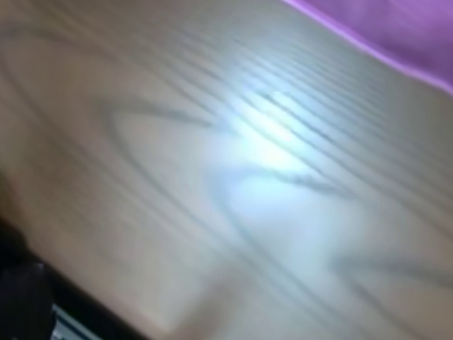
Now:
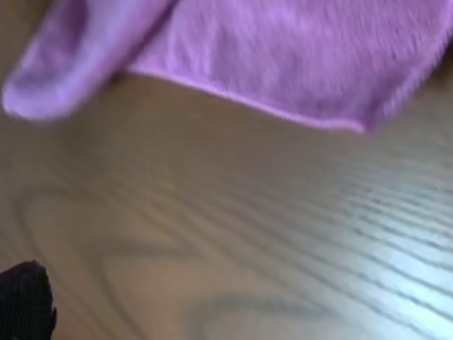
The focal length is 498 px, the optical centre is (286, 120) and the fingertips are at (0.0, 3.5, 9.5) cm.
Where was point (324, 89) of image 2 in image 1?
[406, 38]
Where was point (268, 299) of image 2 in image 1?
[302, 178]
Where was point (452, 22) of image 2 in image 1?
out of view
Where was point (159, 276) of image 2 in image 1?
[183, 137]
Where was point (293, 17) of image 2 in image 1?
out of view
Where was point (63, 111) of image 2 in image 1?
out of view
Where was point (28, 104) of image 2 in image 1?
out of view
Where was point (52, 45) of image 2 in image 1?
out of view
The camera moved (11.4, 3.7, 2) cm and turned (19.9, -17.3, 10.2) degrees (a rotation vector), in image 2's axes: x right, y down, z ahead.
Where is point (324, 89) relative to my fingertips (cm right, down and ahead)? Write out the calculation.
Same point in image 1: (406, 38)
Lens distortion: small
With the camera's turn undone = (406, 38) rotated by (-19.9, 17.3, -10.2) degrees = (580, 176)
Parallax in x = 580 - 324 = 256 px
Pixels from centre = 580 - 286 = 294 px
Depth = (focal length × move right - pixels from centre × move ahead) / parallax = (498 × 11.4 - 294 × 2) / 256 = (5677.2 - 588) / 256 = 5089.2 / 256 = 19.9 cm
Right of the camera = (x - centre x) × depth / focal length = (324 - 286) × 19.9 / 498 = 1.5 cm
Down from the camera = (y - centre y) × depth / focal length = (89 - 120) × 19.9 / 498 = -1.2 cm
Offset = (right, down, depth) - fingertips = (1.5, -1.2, 19.9) - (0.0, 3.5, 9.5) = (1.5, -4.7, 10.4) cm
Would closing now pinch that exact spot? no
